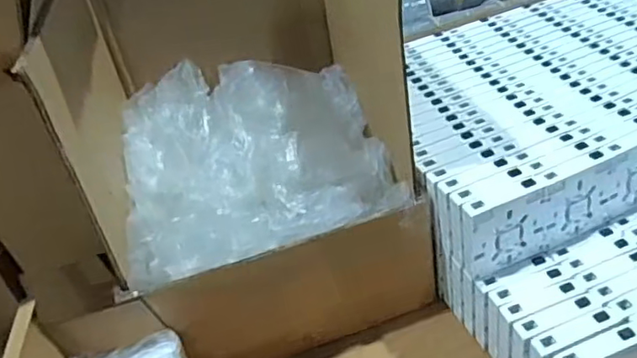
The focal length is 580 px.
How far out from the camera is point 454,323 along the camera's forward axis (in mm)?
627

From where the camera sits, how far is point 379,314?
627mm

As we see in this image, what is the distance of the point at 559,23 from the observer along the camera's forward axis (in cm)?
81.1

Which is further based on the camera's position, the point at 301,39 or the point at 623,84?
the point at 301,39

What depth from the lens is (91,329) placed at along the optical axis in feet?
1.831

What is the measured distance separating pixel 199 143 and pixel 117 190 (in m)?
0.105

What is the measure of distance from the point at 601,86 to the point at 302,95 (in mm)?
361

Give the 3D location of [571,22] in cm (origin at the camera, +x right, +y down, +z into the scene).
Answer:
(37.6, -23.4, 80.8)

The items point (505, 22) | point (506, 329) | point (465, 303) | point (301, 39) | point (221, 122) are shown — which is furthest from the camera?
point (505, 22)

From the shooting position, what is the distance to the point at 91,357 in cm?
55.4

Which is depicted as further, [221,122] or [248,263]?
[221,122]

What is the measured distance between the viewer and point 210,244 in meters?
0.572

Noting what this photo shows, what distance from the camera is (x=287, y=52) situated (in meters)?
0.770

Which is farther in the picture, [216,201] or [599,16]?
[599,16]

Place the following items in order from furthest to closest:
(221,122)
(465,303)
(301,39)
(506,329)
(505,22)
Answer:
(505,22)
(301,39)
(221,122)
(465,303)
(506,329)

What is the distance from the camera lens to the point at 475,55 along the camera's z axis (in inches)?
30.40

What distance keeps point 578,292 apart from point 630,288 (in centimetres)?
4.9

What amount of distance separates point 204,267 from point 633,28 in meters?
0.652

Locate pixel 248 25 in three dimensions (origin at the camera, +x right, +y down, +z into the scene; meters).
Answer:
(-0.089, -0.198, 0.750)

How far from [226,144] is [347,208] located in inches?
6.60

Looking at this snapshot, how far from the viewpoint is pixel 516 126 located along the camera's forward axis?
61.9 centimetres

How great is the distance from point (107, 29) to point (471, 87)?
1.435ft

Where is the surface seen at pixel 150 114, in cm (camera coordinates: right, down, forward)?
(-18.8, -7.4, 67.7)
